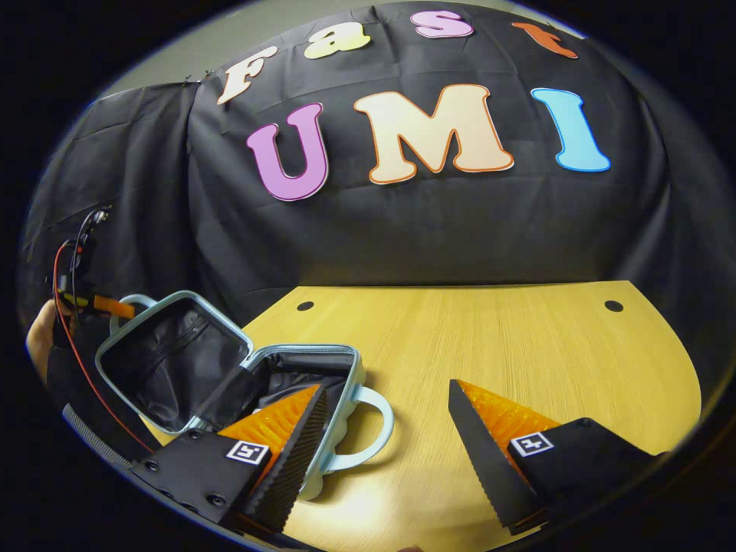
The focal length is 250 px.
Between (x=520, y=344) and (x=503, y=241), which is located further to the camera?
(x=503, y=241)

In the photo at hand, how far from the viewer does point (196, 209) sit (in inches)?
32.14

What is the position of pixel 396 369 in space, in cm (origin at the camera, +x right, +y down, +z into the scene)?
(5.1, 19.6, 41.9)

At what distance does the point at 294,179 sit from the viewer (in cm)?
64.6

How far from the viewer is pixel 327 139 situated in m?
0.575

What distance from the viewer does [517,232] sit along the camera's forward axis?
542 millimetres

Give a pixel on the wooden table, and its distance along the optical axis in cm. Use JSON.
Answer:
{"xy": [507, 345], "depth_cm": 40.6}

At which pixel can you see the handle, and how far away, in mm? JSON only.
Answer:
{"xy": [372, 430], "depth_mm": 298}

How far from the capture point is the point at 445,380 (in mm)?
368

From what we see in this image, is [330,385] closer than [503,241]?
Yes

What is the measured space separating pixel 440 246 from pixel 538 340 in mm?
365

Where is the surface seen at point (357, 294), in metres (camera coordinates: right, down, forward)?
(-0.032, 0.064, 0.741)

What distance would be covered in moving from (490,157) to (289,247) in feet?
2.164

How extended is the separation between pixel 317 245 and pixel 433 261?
1.136 feet

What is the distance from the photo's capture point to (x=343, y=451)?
0.870 ft

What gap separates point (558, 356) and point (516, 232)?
0.369 m

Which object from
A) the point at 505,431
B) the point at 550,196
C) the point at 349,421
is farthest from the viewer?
the point at 550,196

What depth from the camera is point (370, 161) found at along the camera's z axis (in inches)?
22.60

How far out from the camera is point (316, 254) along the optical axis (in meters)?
0.747

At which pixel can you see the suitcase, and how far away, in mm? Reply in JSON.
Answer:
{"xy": [306, 379], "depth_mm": 412}
